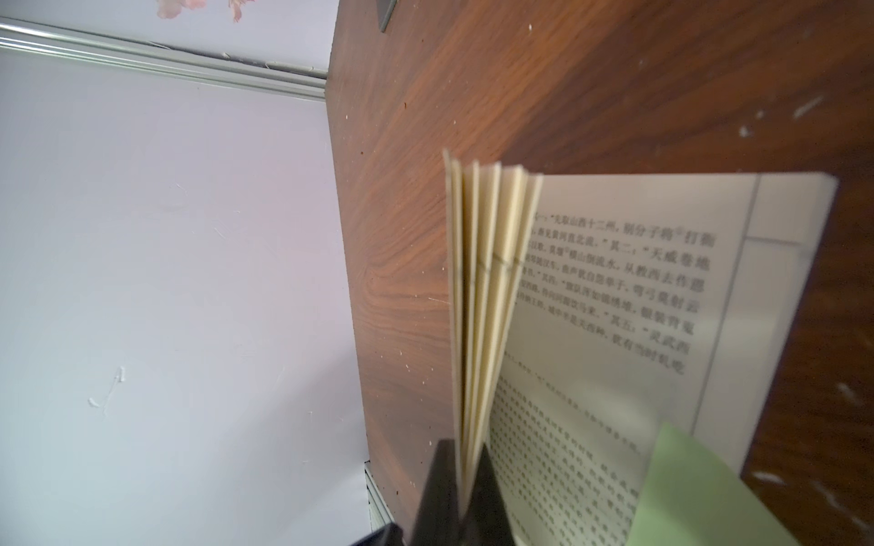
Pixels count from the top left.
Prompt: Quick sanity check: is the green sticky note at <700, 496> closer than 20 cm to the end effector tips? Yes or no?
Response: Yes.

